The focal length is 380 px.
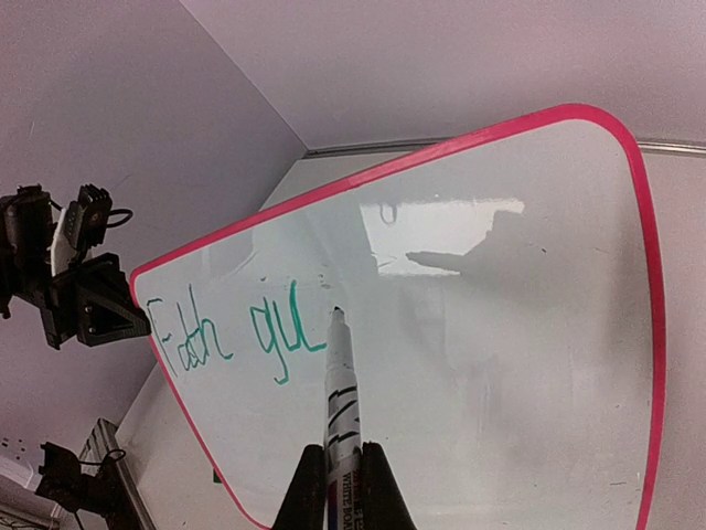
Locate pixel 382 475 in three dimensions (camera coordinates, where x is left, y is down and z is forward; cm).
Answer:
(-0.9, 4.9, 8.0)

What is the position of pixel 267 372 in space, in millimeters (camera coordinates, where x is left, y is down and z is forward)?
(51, 70, 238)

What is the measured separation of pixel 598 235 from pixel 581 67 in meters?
0.368

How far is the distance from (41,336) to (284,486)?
563 mm

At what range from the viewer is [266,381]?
0.242 metres

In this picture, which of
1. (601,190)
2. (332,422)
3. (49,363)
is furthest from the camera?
(49,363)

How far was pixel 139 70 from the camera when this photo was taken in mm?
582

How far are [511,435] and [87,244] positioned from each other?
35.3cm

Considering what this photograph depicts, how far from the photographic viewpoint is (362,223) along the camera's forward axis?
17.7 centimetres

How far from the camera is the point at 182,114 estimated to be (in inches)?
25.90

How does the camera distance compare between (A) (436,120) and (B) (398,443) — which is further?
(A) (436,120)

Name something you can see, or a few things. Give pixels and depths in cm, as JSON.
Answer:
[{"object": "whiteboard marker", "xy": [339, 387], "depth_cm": 11.3}]

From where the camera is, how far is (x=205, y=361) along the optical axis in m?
0.270

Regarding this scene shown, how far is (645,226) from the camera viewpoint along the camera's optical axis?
0.382ft

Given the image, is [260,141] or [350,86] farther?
[260,141]

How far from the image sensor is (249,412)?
0.262m

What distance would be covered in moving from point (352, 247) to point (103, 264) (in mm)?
273

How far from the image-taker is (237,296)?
23.1 cm
